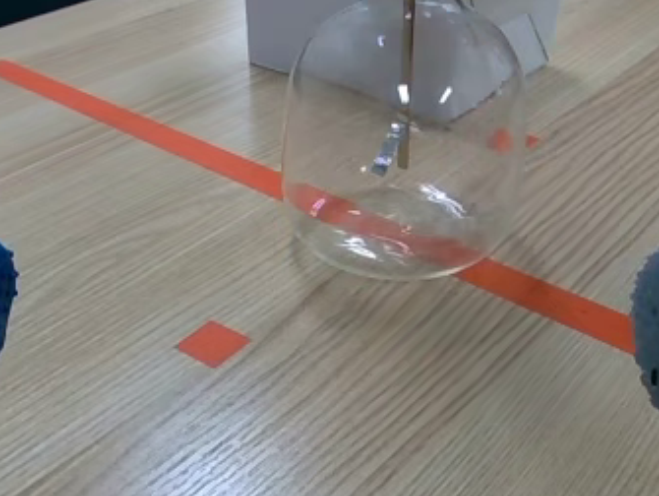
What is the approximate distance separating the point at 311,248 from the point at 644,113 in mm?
244

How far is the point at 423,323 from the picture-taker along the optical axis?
11.88 inches

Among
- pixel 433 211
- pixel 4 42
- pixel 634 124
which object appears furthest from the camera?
pixel 4 42

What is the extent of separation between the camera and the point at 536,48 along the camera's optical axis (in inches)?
19.45

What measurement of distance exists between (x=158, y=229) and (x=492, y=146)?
156mm

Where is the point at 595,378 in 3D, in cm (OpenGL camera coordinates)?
(9.2, -4.6, -27.9)

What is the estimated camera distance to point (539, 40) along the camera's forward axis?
49.5 cm

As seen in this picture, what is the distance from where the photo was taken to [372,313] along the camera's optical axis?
12.09 inches

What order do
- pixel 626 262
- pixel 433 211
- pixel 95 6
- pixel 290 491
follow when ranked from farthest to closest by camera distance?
1. pixel 95 6
2. pixel 626 262
3. pixel 433 211
4. pixel 290 491

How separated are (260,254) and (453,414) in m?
0.116

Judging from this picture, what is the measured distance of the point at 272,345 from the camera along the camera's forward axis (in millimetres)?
291

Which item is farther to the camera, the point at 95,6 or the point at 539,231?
the point at 95,6

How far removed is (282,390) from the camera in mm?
271

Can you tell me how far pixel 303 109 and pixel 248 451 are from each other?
12.6 centimetres

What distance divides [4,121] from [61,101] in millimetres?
38

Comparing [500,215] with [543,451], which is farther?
[500,215]

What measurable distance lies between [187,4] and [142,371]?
423 mm

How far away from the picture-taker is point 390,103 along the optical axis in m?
0.275

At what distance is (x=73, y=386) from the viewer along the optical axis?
0.888ft

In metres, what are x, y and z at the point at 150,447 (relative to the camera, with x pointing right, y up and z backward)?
(-0.059, -0.066, -0.248)

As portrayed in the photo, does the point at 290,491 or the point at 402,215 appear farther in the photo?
the point at 402,215

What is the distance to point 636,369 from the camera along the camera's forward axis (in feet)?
0.925

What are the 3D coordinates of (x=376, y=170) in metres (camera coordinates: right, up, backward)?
(0.016, 0.028, -0.283)
